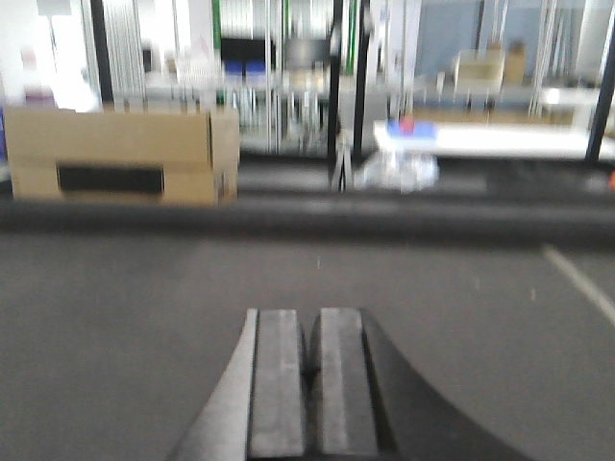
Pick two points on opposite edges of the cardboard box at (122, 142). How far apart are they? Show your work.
Actual size: about 19.1 cm
Edges: (122, 112), (122, 198)
Size in pixels = 198 - 112 = 86 px
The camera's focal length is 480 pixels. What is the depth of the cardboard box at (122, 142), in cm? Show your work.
Depth = focal length * actual size / size in pixels = 480 * 19.1 / 86 = 106.6 cm
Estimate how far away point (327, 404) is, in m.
0.08
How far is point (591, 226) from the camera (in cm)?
97.0
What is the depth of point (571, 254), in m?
0.99
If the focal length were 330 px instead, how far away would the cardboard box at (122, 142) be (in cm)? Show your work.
Depth = focal length * actual size / size in pixels = 330 * 19.1 / 86 = 73.3 cm
